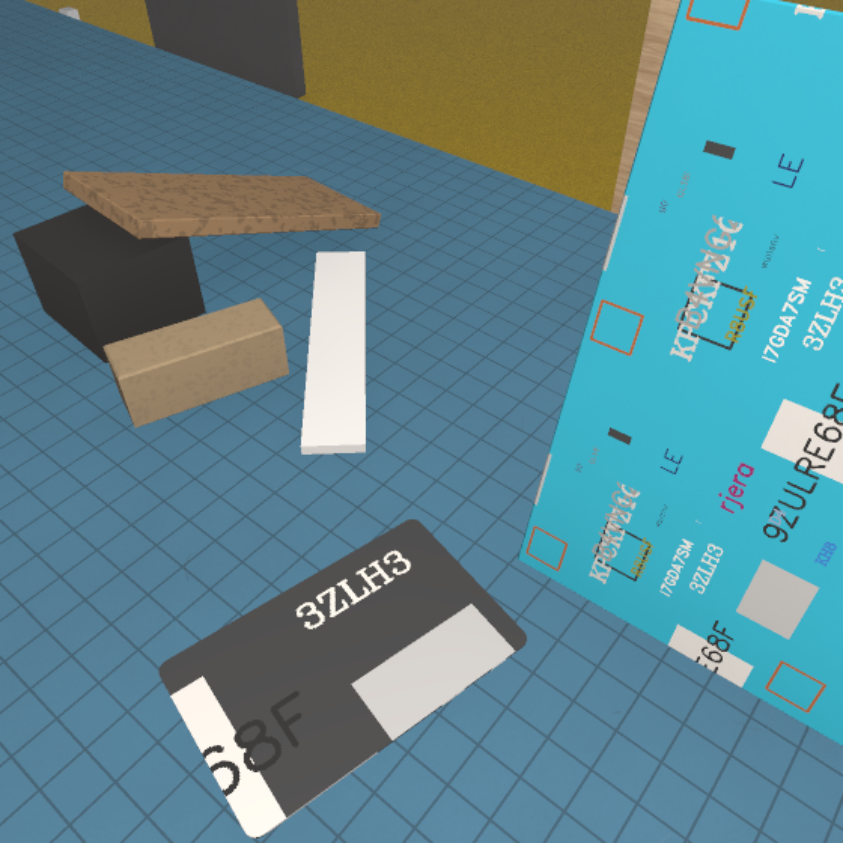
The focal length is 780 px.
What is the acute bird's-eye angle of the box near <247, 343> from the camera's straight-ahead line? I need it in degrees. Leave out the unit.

60

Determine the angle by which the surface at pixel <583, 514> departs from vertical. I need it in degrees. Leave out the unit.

14

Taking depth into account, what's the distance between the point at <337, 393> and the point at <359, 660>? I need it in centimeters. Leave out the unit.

10.4

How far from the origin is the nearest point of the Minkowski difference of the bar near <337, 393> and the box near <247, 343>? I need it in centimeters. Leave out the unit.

0.7

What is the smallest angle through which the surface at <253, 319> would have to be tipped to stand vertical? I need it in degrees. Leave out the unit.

90

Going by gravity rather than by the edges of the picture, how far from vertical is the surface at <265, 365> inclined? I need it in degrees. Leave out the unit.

0

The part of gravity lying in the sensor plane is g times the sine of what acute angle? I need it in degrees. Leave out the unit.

46

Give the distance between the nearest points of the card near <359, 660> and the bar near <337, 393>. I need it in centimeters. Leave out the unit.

3.3

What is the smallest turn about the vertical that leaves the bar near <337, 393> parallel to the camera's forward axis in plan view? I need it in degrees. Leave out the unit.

3

